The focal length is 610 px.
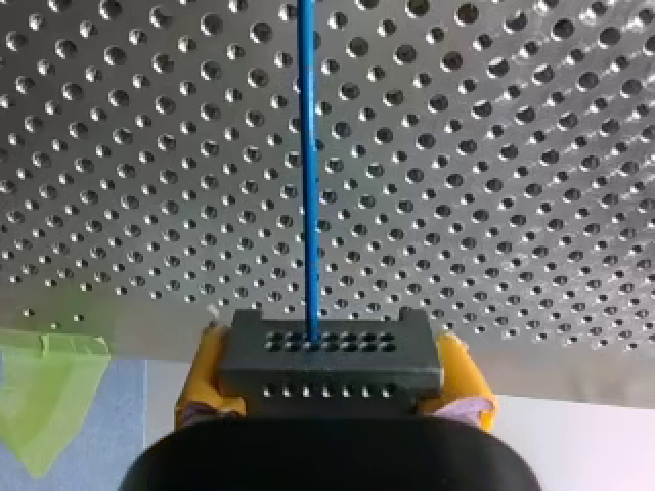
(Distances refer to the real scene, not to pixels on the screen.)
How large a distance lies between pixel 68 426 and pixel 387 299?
0.756 ft

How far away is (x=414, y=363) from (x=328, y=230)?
220mm

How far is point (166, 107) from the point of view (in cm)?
28.5

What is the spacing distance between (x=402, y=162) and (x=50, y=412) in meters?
0.281

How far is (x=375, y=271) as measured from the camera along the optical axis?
1.162 ft

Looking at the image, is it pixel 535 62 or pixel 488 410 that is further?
pixel 535 62

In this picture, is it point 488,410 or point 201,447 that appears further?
point 488,410

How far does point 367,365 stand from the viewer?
0.376ft

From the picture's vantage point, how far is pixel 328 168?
11.99 inches

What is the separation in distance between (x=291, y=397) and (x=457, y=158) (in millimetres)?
207

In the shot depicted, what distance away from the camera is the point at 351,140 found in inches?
11.50

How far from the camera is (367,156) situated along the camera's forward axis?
29.9cm

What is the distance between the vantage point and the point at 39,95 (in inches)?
10.94

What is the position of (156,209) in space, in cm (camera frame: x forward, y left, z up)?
(32.4, 9.0, 1.9)

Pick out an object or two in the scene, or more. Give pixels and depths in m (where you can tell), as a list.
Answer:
- dark grey connector (330,354): 0.118 m
- blue cable (310,154)

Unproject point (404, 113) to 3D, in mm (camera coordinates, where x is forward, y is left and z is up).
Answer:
(282, -35, 60)

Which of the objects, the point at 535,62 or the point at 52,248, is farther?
the point at 52,248

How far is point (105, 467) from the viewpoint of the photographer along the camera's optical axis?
582 millimetres
